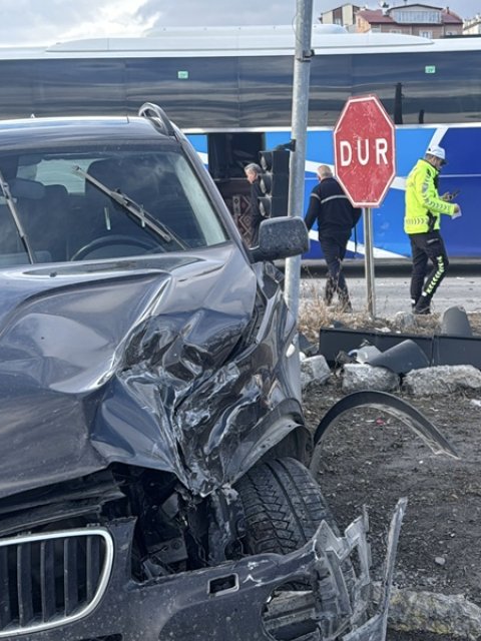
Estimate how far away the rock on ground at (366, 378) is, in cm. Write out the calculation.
Endpoints: (341, 380), (398, 377)
Actual size ≈ 39.3 cm
Size in pixels = √((398 - 341)² + (380 - 377)²) = 57 px
Focal length ≈ 1080 px
Distance = focal length · actual size / size in pixels = 1080 · 39.3 / 57 = 744.6 cm
